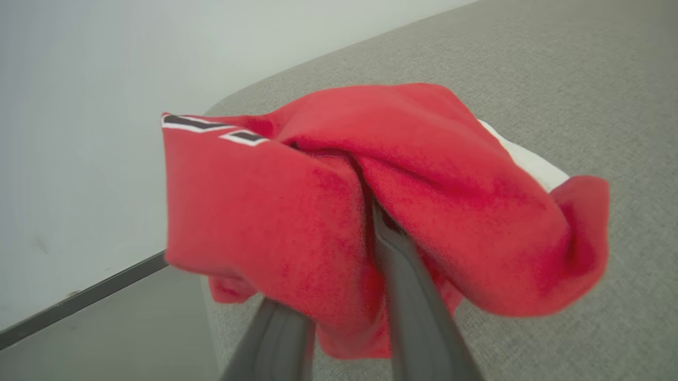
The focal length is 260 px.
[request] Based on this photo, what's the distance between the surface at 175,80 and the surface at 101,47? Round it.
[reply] 3 inches.
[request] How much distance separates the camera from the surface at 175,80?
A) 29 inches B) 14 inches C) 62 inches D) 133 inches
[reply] B)
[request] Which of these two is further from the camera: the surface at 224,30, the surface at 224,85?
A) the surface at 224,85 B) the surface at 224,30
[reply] A)
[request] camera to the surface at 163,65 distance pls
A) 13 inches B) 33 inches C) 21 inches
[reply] A)
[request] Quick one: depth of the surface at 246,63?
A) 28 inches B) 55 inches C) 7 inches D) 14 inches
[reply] D)
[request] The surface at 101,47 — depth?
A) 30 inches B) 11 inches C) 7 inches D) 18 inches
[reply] B)
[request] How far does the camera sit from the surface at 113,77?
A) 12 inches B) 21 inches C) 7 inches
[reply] A)
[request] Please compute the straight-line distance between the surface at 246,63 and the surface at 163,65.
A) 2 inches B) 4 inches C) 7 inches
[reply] B)
